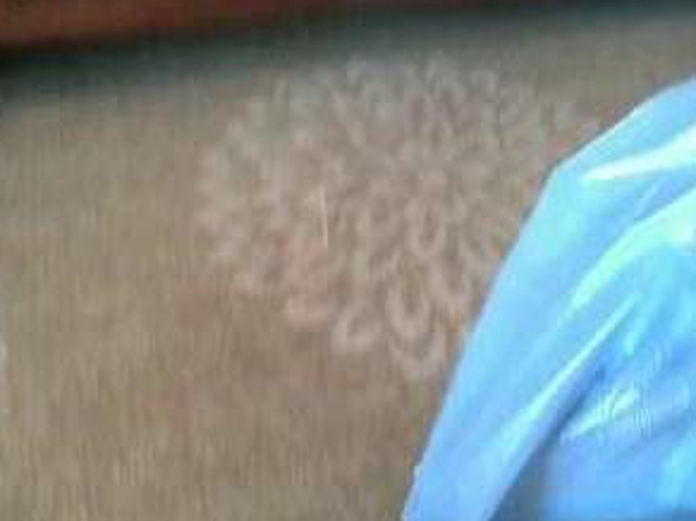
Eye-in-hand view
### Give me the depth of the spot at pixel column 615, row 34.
Roughly 1016 mm

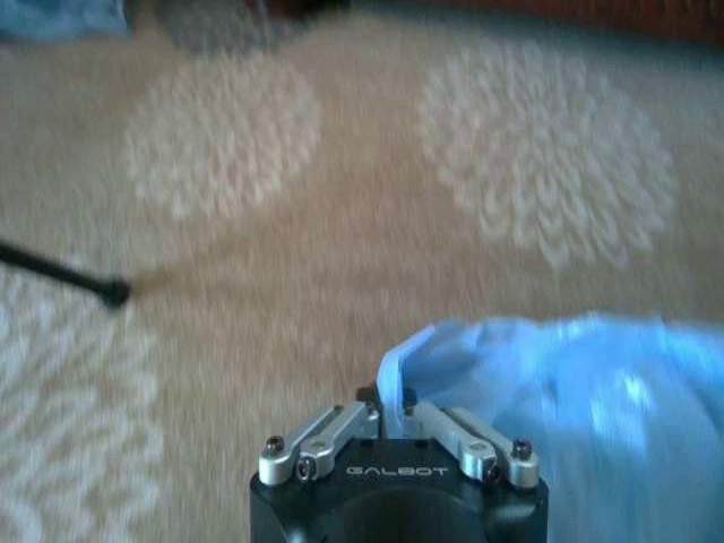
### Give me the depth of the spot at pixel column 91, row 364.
Roughly 427 mm

